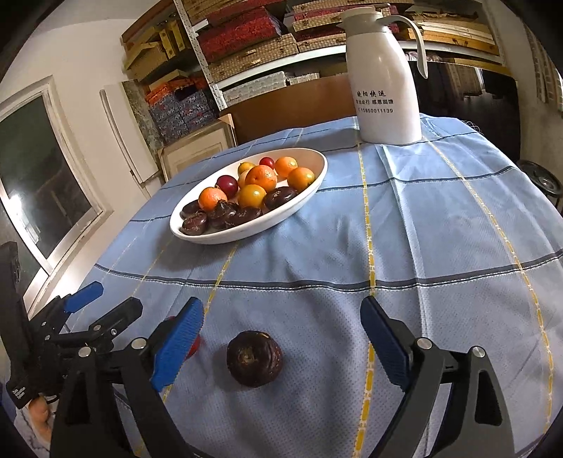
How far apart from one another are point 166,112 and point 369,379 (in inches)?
70.40

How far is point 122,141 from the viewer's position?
1073 mm

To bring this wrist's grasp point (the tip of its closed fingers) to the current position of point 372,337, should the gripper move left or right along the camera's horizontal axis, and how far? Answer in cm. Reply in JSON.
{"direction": "right", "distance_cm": 4.2}

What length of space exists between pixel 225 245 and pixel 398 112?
0.38 metres

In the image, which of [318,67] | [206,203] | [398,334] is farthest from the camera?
[318,67]

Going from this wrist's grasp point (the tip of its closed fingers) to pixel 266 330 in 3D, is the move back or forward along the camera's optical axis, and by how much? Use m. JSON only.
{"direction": "forward", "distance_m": 0.036}

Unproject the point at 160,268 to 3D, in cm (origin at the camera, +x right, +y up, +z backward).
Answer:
(-18.4, -4.3, -28.6)

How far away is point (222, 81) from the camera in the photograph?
1009mm

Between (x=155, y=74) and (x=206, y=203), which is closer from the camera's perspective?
(x=206, y=203)

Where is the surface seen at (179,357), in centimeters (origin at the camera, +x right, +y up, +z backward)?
(-4.5, -5.1, -7.7)

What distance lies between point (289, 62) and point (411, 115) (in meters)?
0.95

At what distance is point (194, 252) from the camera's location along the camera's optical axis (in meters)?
0.29

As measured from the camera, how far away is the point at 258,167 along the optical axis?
0.30 m

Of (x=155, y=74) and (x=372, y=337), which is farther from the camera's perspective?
(x=155, y=74)

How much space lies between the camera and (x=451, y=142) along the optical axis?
295 mm

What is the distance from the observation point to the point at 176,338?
78mm

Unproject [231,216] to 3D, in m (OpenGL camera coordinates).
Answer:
(-0.066, 0.029, -0.270)

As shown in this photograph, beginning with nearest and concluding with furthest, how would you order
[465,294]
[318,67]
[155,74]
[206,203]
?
[465,294], [206,203], [318,67], [155,74]

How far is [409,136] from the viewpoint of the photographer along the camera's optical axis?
0.34m

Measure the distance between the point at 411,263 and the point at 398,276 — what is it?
19mm

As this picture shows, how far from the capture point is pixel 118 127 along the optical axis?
1.01m

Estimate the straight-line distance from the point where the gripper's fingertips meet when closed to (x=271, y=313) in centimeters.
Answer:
5.6

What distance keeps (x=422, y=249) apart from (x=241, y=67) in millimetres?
1290

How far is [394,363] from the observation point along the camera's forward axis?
0.07 m

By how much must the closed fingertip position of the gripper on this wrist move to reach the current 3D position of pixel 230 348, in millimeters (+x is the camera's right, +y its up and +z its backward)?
(-40, -42, -11)

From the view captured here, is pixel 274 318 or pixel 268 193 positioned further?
pixel 268 193

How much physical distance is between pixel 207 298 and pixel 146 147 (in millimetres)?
1603
